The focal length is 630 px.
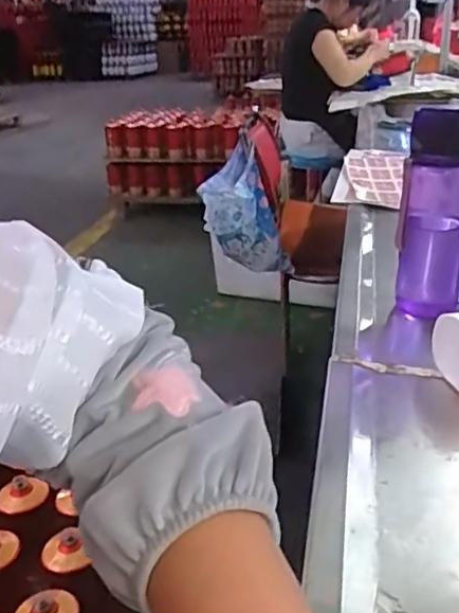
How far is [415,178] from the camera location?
0.672 metres

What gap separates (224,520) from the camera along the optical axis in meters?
0.272

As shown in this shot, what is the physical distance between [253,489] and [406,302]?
49.7cm

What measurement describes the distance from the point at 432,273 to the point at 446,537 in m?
0.363

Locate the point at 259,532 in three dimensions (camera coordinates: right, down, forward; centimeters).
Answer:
(1.3, 9.8, 27.7)

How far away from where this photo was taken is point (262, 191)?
4.966ft

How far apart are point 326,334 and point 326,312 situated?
0.422 ft

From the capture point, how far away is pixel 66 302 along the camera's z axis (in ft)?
1.015

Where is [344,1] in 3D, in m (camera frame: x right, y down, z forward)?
(0.432, -1.148, 2.347)

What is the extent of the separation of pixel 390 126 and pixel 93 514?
6.005 ft

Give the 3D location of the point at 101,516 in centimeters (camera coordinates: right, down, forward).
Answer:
(-5.5, 9.0, 27.5)

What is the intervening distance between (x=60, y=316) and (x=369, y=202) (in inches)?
34.81

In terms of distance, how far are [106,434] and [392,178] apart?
0.984 metres

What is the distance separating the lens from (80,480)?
0.305 m

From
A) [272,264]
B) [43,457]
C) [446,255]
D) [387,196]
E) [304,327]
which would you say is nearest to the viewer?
[43,457]

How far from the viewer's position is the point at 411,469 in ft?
1.571

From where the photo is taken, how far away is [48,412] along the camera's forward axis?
29.5cm

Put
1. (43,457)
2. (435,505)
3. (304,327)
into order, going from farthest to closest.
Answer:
(304,327) → (435,505) → (43,457)

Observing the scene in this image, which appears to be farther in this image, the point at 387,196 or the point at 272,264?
the point at 272,264

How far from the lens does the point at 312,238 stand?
1.718 metres

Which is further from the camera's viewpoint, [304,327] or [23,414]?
[304,327]

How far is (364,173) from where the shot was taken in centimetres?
117.2
